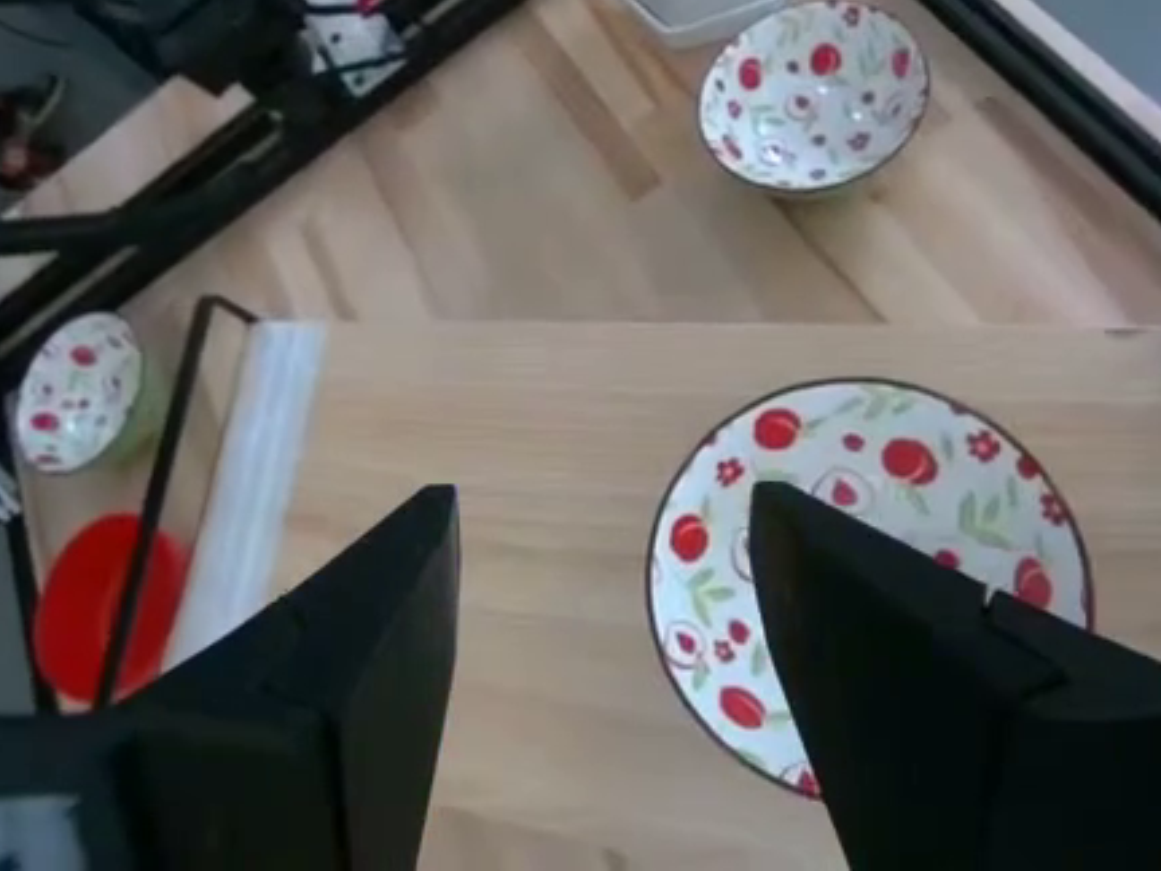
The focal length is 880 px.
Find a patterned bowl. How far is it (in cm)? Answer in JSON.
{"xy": [818, 79], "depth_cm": 51.4}
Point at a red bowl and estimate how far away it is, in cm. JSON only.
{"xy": [81, 587], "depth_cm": 58.6}
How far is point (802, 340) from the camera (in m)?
0.328
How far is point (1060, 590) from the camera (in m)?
0.227
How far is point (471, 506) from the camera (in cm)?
36.4
